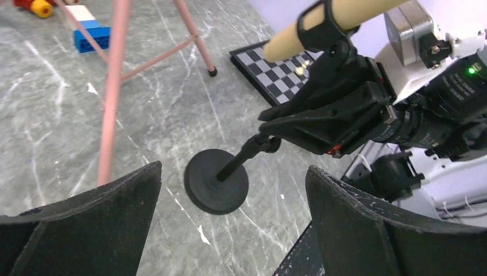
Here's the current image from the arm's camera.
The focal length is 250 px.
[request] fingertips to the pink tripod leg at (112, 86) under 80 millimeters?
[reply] no
